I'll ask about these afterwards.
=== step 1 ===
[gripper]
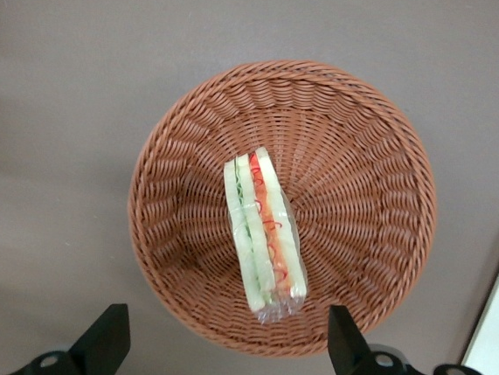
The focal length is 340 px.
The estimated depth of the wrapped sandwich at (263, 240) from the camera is 0.279 m.
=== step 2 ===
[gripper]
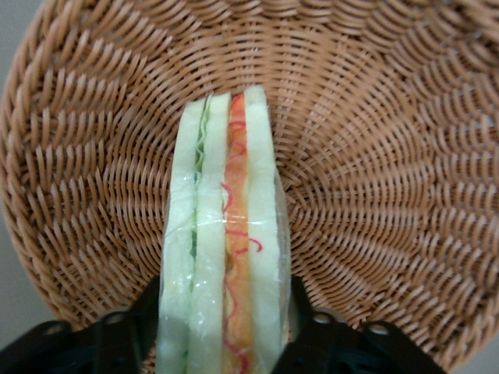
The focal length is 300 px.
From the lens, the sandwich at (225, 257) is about 0.123 m away.
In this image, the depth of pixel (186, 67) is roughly 0.179 m.
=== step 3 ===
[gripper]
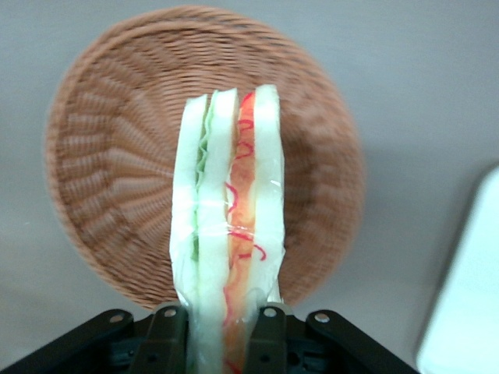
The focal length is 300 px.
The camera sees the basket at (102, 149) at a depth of 0.314 m.
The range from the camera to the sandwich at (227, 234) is 0.120 m.
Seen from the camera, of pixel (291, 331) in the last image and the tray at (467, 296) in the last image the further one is the tray at (467, 296) in the last image.
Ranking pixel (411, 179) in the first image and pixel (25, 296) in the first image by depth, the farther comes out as pixel (25, 296) in the first image.
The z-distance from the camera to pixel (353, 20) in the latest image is 0.265 m.
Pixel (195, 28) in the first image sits 0.350 m from the camera.
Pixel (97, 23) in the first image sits 0.352 m from the camera.
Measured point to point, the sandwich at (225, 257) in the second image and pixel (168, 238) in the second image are 0.028 m apart.
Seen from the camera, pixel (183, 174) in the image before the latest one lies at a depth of 0.145 m.
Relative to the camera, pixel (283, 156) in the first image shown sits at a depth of 0.353 m.
